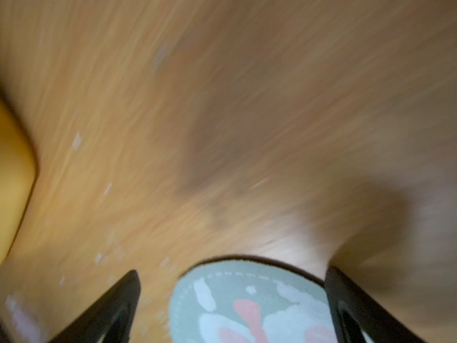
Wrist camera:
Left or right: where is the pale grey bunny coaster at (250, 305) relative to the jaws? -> Right
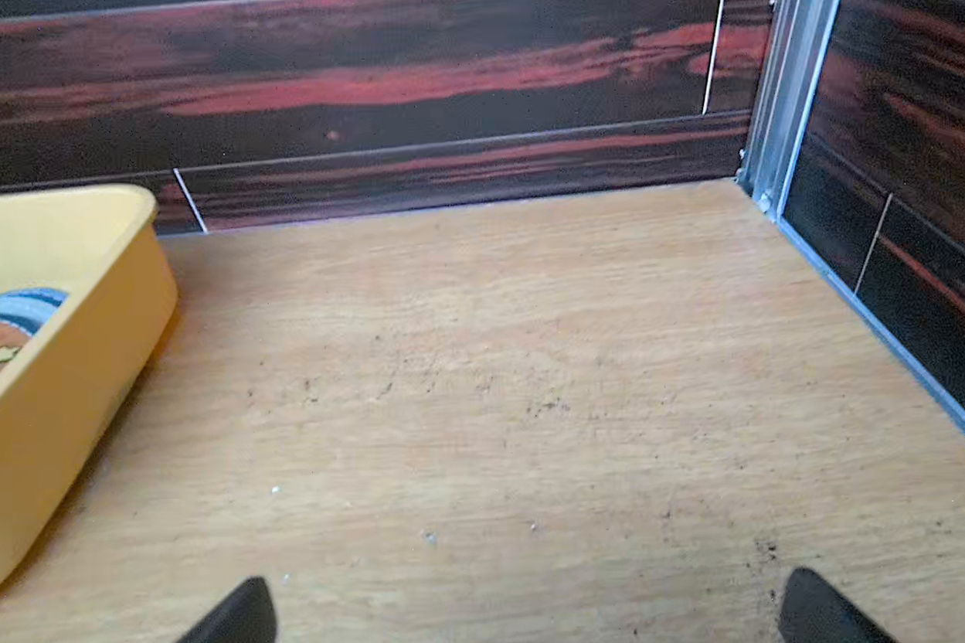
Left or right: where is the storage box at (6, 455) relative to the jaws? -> Left
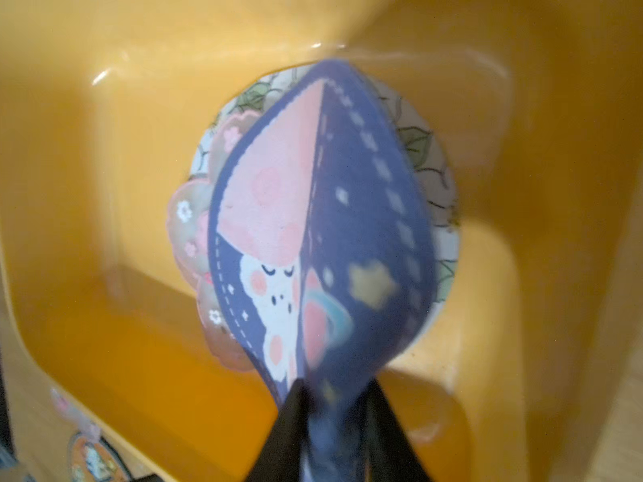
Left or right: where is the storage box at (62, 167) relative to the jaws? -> Left
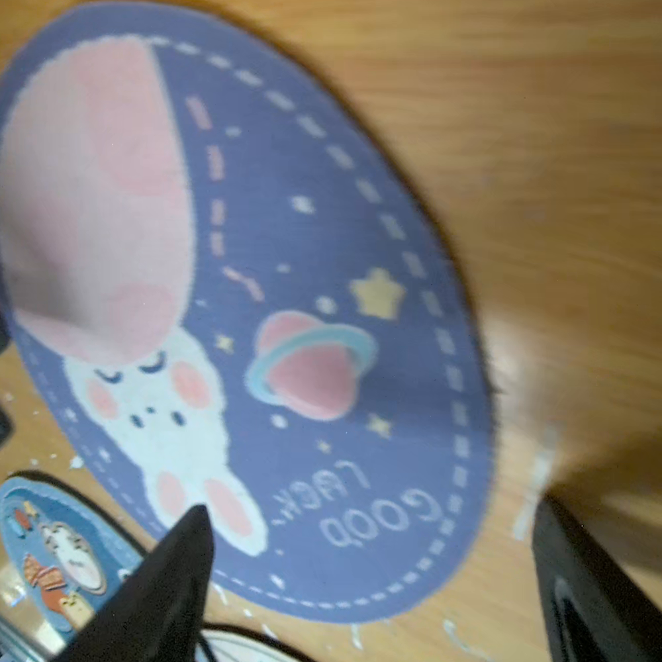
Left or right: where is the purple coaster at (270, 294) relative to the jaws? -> Left
